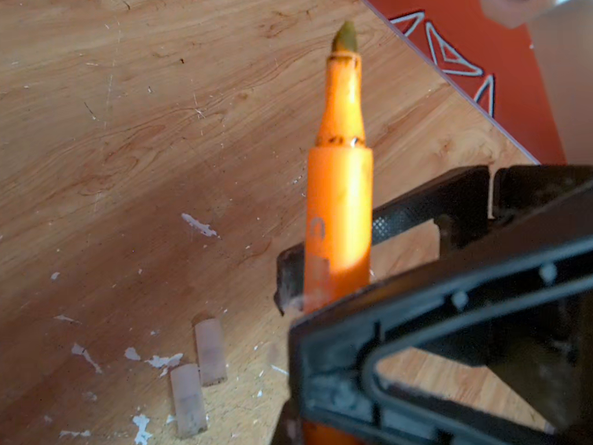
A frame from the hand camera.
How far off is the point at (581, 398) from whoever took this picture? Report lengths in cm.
7.9cm

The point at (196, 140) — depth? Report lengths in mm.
331mm

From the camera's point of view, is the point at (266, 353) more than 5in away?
yes

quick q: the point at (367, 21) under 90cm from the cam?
yes

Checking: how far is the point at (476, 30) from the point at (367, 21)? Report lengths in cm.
16.0cm

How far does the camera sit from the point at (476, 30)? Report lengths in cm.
51.3cm

